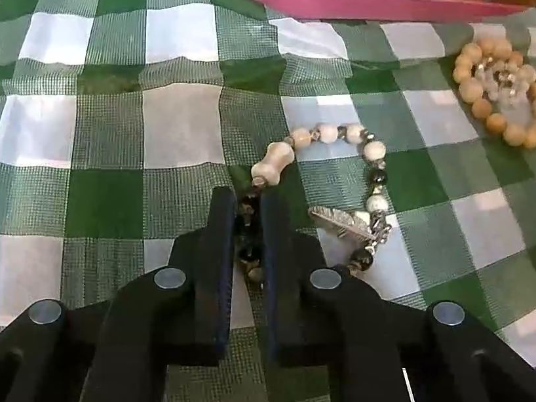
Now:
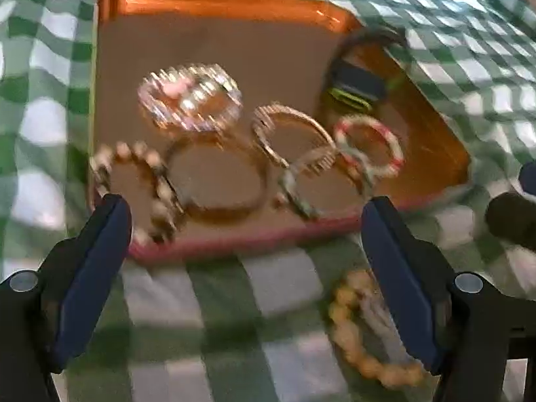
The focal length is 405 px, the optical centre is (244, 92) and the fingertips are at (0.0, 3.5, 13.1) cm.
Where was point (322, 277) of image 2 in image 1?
[444, 42]
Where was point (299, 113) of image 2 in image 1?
out of view
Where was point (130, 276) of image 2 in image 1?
[277, 19]
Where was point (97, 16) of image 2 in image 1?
out of view
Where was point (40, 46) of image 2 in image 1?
out of view
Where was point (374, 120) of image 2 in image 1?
out of view
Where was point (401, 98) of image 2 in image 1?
out of view
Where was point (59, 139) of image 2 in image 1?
out of view
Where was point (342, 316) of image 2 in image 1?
[465, 74]
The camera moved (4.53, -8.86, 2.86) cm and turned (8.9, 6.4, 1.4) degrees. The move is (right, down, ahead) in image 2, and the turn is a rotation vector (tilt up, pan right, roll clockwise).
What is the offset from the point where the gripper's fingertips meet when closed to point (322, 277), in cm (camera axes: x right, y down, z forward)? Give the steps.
In image 1: (444, 42)
Lens distortion: too large to triangulate
Depth: about 18.2 cm
Right of the camera: about 3.8 cm
Down from the camera: about 9.1 cm
From the fingertips = (right, down, depth) - fingertips = (3.8, 9.1, 18.2) - (0.0, 3.5, 13.1) = (3.8, 5.6, 5.1) cm
Between the fingers? no
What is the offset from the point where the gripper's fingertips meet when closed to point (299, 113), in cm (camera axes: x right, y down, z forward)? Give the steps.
In image 1: out of view, so can't triangulate
Depth: about 28.1 cm
Right of the camera = (x - centre x) * depth / focal length = (299 - 244) * 28.1 / 405 = 3.8 cm
Down from the camera = (y - centre y) * depth / focal length = (113 - 92) * 28.1 / 405 = 1.5 cm
From the fingertips = (right, down, depth) - fingertips = (3.8, 1.5, 28.1) - (0.0, 3.5, 13.1) = (3.8, -2.0, 15.0) cm
Between the fingers? no
